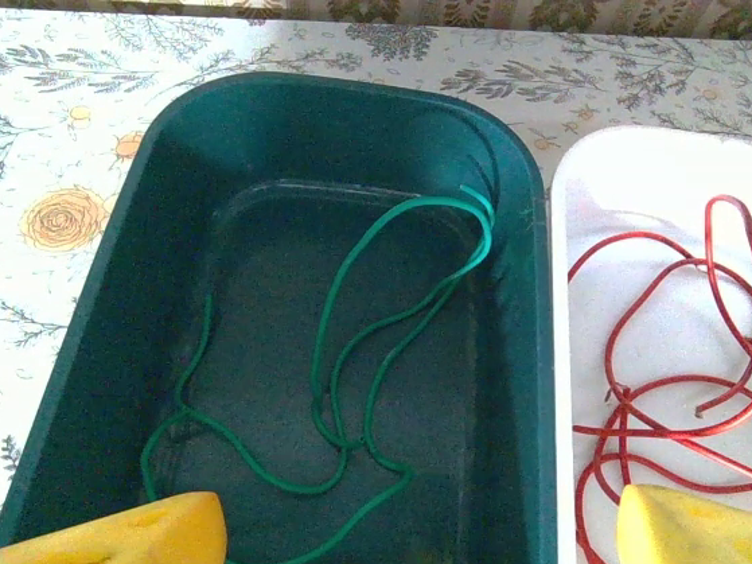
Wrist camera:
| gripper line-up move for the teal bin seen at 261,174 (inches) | left by 3.1 and up by 1.0 |
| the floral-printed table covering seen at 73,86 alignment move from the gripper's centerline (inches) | left by 7.7 and up by 2.5 |
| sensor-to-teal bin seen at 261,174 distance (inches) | 10.4 |
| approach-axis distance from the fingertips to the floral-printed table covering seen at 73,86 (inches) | 10.1 |
